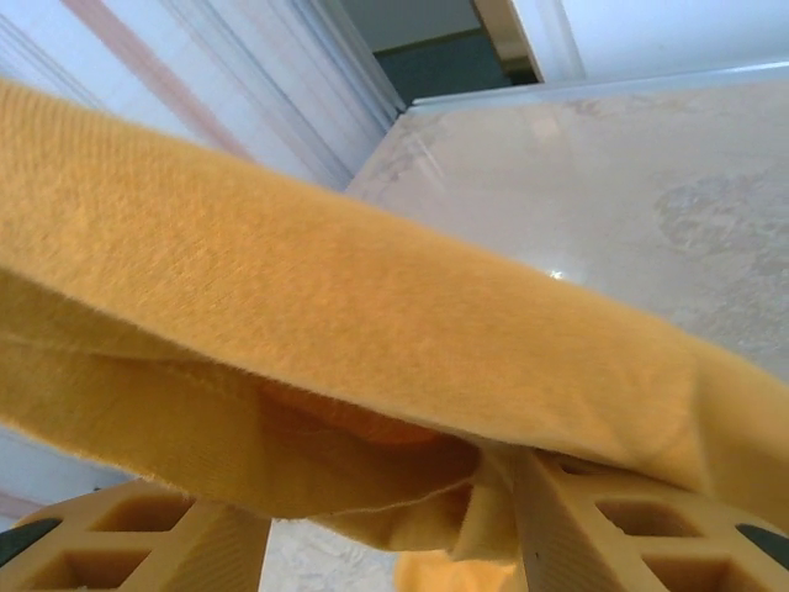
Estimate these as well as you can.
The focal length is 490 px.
How far off are the gripper fingertips from the cloth located at x=228, y=332?
Answer: 0.049m.
